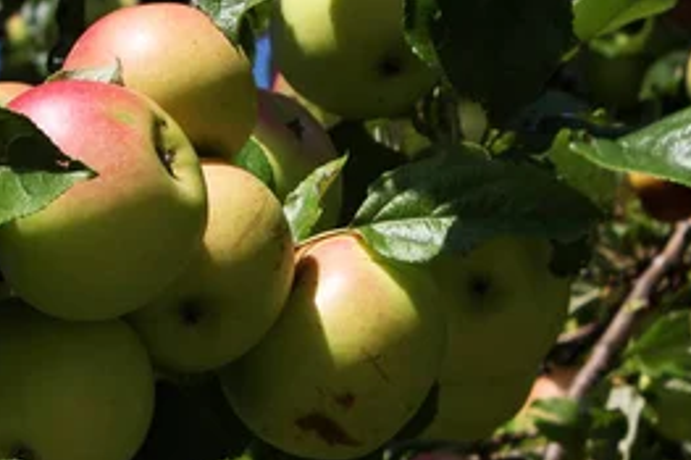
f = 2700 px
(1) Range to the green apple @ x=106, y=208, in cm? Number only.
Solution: 79.4
